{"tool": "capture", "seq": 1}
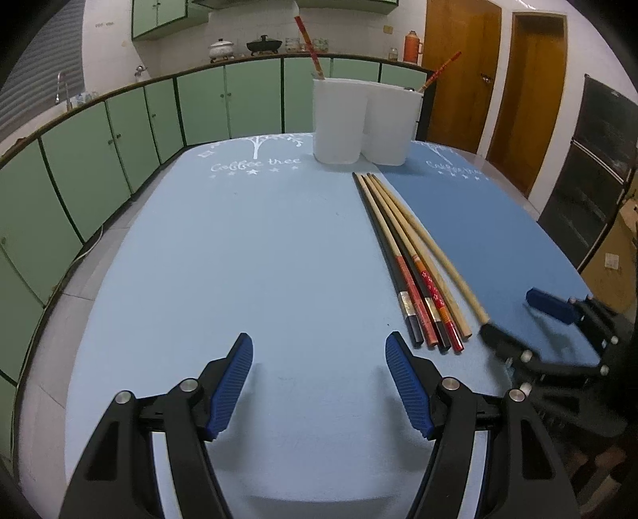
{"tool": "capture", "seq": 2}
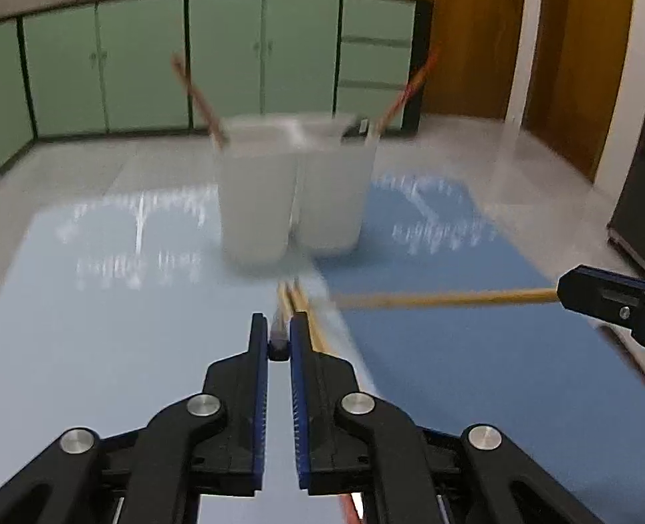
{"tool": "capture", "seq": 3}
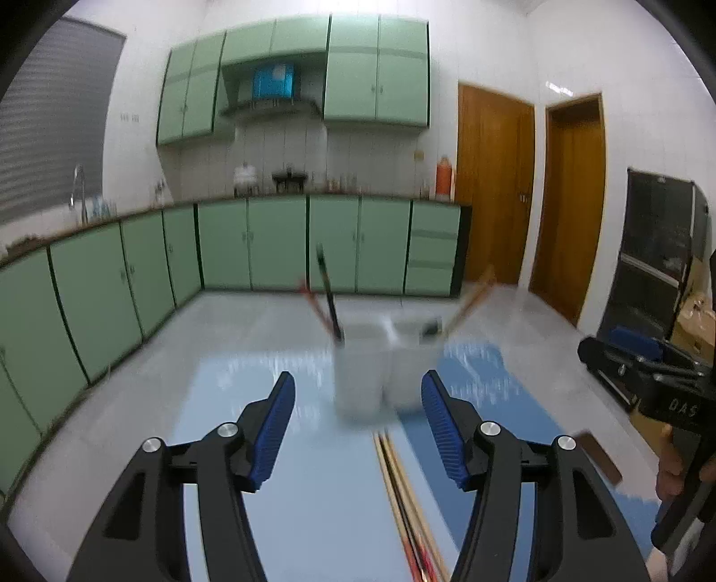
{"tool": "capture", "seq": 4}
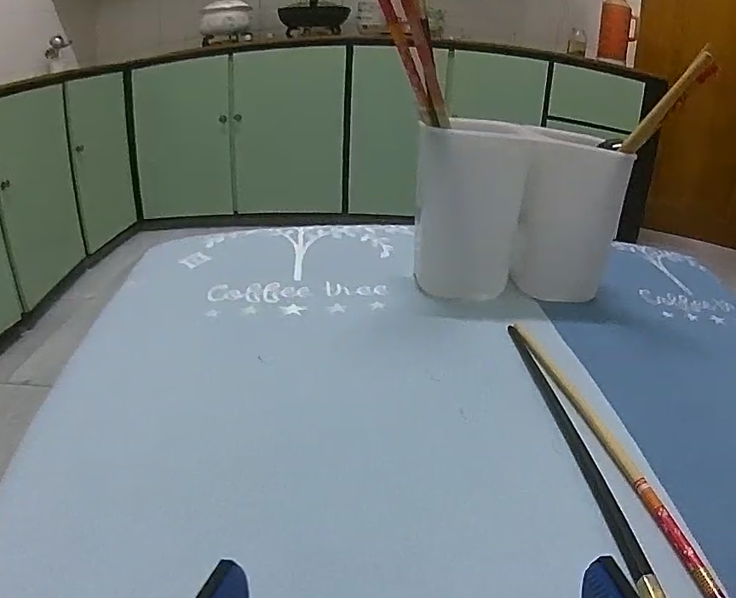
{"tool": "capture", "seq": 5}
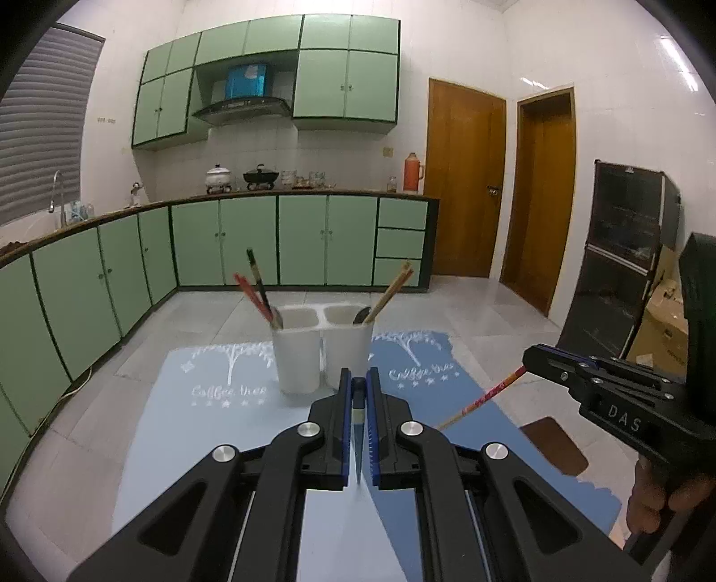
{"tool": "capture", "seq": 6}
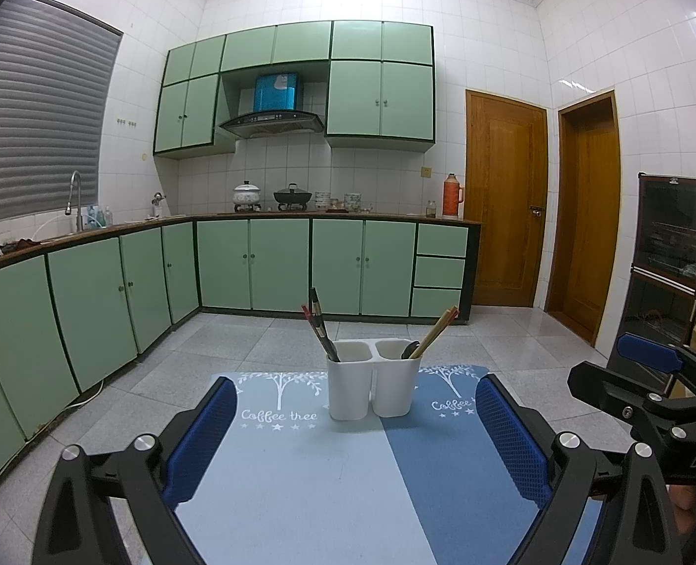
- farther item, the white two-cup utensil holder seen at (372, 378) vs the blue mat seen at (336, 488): the white two-cup utensil holder
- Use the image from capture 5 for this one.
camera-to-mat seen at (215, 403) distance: 36.4 centimeters
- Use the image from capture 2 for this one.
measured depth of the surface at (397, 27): 172.9 centimeters
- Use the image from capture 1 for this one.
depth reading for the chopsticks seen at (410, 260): 19.0 centimeters
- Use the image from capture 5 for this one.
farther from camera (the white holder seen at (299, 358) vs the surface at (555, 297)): the surface at (555, 297)
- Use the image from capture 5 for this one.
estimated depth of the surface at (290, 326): 40.9 centimeters
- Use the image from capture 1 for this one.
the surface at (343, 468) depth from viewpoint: 9.3 centimeters
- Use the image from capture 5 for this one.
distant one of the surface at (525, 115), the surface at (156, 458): the surface at (525, 115)
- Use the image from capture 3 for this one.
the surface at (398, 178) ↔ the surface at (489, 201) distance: 91.9 centimeters
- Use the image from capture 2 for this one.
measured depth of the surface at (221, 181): 34.2 centimeters
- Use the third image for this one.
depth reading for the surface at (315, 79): 183.4 centimeters
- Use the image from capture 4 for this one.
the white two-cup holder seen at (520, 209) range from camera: 35.0 centimeters
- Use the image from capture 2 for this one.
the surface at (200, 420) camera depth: 7.4 centimeters
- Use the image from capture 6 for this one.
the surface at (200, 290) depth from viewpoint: 224.0 centimeters
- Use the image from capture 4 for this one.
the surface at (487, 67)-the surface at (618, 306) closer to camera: the surface at (618, 306)
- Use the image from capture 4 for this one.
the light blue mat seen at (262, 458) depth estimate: 22.1 centimeters
